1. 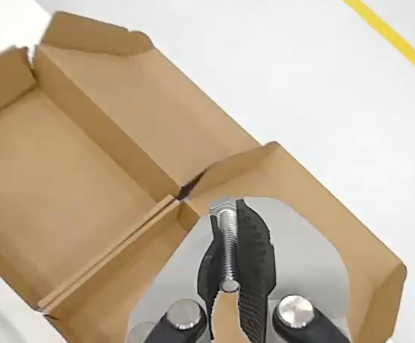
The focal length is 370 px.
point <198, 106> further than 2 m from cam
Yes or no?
no

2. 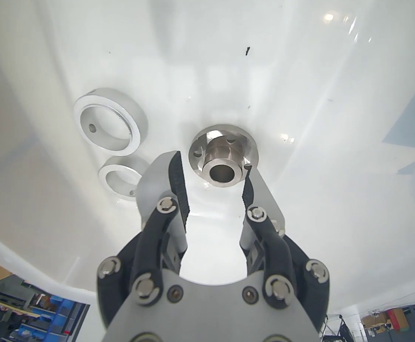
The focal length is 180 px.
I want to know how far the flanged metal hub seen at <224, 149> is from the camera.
0.12 m or so.

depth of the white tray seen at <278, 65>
Estimated at 0.10 m.

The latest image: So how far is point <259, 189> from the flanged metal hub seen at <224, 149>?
Looks like 0.04 m.

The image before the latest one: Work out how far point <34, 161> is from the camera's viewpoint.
That's 0.57 m.

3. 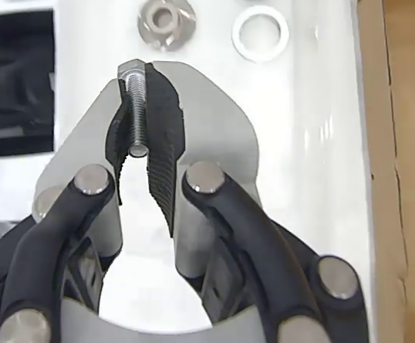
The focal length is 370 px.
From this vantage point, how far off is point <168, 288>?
Estimated at 0.39 m.

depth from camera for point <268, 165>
Depth: 0.35 m.

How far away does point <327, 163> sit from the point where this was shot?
0.35 m or so.

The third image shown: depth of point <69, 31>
Roughly 0.35 m from the viewpoint.

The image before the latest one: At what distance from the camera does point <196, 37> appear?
It's roughly 0.10 m from the lens.

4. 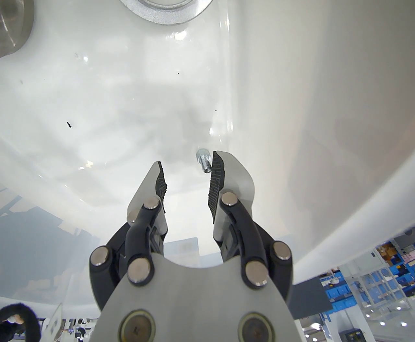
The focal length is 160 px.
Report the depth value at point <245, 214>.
Close to 0.08 m.

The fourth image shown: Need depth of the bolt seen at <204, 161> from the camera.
Around 0.14 m.

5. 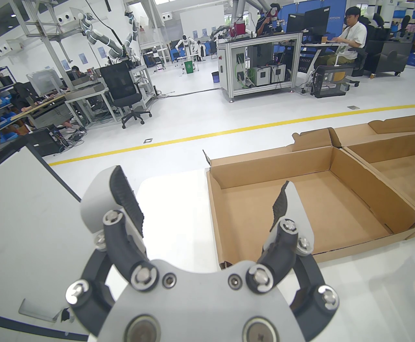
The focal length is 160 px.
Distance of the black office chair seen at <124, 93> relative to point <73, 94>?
About 1.10 m apart.

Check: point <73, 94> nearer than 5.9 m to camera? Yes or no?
yes

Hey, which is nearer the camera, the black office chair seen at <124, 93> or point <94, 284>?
The closer one is point <94, 284>.

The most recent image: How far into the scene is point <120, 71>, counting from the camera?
Approximately 2.59 m.

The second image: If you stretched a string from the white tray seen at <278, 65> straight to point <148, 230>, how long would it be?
roughly 0.11 m

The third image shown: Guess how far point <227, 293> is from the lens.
Roughly 0.09 m from the viewpoint.

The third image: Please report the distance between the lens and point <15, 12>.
Around 0.64 m.

